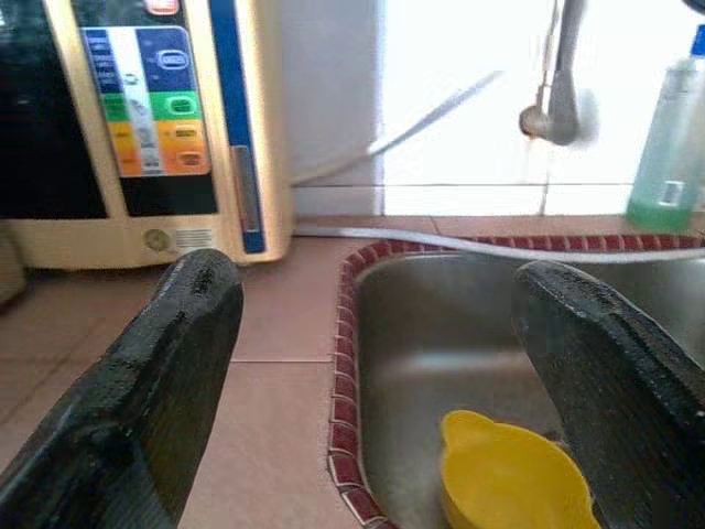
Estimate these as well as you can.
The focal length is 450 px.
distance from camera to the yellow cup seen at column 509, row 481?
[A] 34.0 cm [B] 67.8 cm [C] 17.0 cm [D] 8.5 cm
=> [A] 34.0 cm
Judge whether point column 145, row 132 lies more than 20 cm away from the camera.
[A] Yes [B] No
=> [A] Yes
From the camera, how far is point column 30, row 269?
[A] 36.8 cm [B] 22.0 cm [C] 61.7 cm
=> [A] 36.8 cm
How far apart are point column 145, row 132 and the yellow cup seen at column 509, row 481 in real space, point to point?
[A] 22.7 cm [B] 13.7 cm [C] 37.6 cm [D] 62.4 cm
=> [C] 37.6 cm
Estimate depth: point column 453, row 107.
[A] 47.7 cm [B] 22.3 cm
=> [A] 47.7 cm
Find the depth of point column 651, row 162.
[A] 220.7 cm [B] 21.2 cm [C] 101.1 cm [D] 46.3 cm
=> [D] 46.3 cm
